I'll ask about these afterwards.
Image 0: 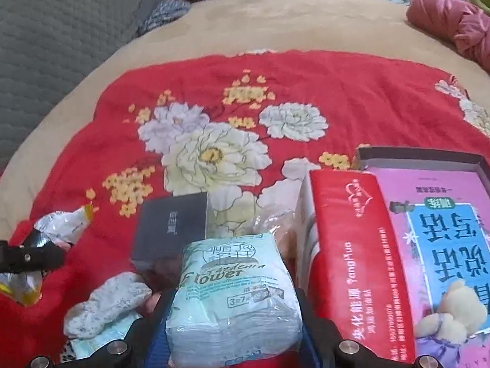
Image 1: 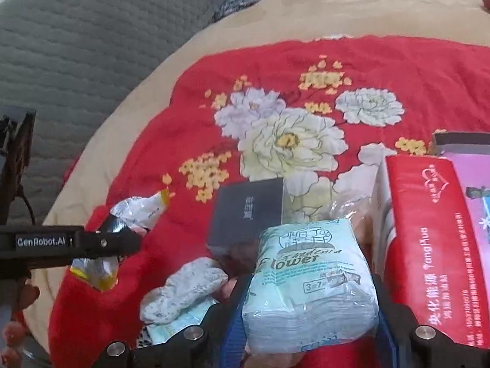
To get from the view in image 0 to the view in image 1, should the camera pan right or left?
left
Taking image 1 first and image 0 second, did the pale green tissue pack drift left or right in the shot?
left
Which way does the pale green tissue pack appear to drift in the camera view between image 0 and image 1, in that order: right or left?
right
